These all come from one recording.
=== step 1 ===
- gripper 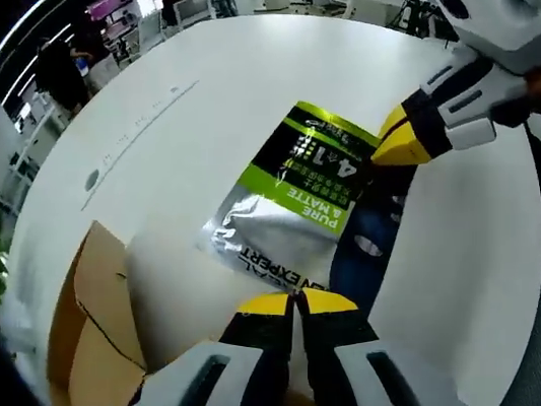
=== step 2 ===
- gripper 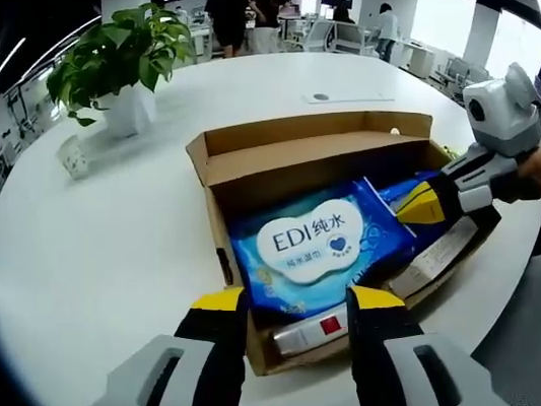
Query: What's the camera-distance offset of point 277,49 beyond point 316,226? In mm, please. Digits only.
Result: 2070
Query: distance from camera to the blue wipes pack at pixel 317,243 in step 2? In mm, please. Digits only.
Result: 205
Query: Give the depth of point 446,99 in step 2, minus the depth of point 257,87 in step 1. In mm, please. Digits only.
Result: 324
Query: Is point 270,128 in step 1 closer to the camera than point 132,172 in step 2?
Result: Yes
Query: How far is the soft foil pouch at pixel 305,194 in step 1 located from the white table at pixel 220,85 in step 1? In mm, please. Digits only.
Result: 247
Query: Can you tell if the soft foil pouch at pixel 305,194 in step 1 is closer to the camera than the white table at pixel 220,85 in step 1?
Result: Yes
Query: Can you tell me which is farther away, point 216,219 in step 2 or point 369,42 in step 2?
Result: point 369,42 in step 2
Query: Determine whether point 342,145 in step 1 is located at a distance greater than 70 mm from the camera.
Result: Yes
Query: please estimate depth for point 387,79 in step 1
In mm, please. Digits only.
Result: 236
